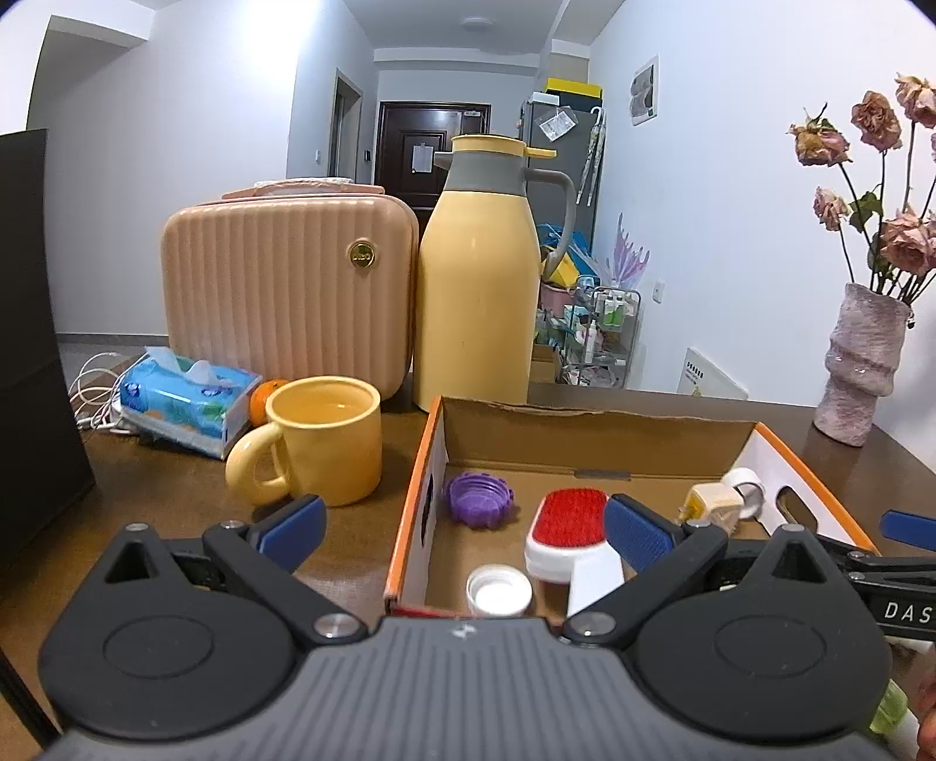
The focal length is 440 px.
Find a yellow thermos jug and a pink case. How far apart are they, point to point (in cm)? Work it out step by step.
Yellow thermos jug: pixel (476, 287), depth: about 43.9 cm
Pink case: pixel (285, 292), depth: about 43.0 cm
Gap in the image plane: about 20.2 cm
Depth gap = 43.9 - 43.0 = 0.9 cm
Straight-line distance = sqrt(gap in the image plane^2 + depth gap^2) = sqrt(20.2^2 + 0.9^2) = 20.2 cm
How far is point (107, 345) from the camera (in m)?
2.636
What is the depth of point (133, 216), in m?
2.285
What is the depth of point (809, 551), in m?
0.070
